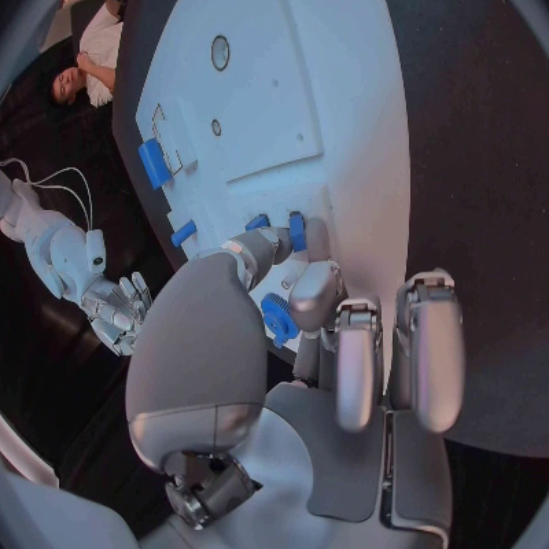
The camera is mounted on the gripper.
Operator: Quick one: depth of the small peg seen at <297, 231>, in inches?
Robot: Roughly 5.0 in.
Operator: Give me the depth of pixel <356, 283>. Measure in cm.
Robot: Somewhere near 14.1 cm.
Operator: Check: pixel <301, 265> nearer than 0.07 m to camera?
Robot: no
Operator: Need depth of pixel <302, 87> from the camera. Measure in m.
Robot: About 0.084 m from the camera.
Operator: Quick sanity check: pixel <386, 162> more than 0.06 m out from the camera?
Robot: yes
